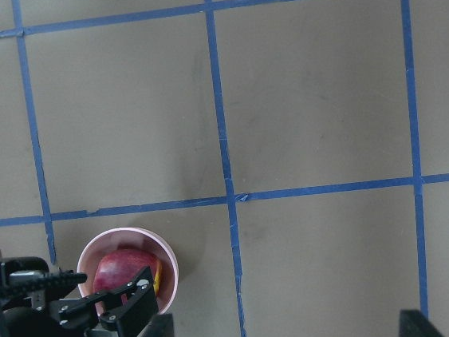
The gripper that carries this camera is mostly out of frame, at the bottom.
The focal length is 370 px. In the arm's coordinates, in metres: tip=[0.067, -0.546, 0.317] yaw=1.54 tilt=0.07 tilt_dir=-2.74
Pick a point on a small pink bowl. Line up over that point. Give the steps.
Small pink bowl: at (144, 239)
Where the gripper would land: (276, 222)
Gap right in the picture ≈ -0.164 m
Gap up in the picture ≈ -0.016 m
Picture right, in the arm's axes = (cos(yaw), sin(yaw)) = (cos(1.54), sin(1.54)) = (0.031, 1.000)
Picture up, in the arm's axes = (-sin(yaw), cos(yaw)) = (-1.000, 0.031)
Move = gap right × picture right + gap up × picture up = -0.164 × (0.031, 1.000) + (-0.016) × (-1.000, 0.031) = (0.011, -0.164) m
Target = tip + move = (0.067, -0.546) + (0.011, -0.164) = (0.078, -0.710) m
Length of the move = √(0.011² + (-0.164)²) = 0.164 m
Lined up to begin with (within 0.02 m)? 0.164 ≥ 0.02, so no
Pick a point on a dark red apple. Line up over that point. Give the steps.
Dark red apple: at (120, 266)
Where the gripper would land: (276, 222)
Gap right in the picture ≈ -0.180 m
Gap up in the picture ≈ -0.040 m
Picture right, in the arm's axes = (cos(yaw), sin(yaw)) = (cos(1.54), sin(1.54)) = (0.031, 1.000)
Picture up, in the arm's axes = (-sin(yaw), cos(yaw)) = (-1.000, 0.031)
Move = gap right × picture right + gap up × picture up = -0.180 × (0.031, 1.000) + (-0.040) × (-1.000, 0.031) = (0.034, -0.181) m
Target = tip + move = (0.067, -0.546) + (0.034, -0.181) = (0.101, -0.727) m
Length of the move = √(0.034² + (-0.181)²) = 0.184 m
Lined up to begin with (within 0.02 m)? 0.184 ≥ 0.02, so no
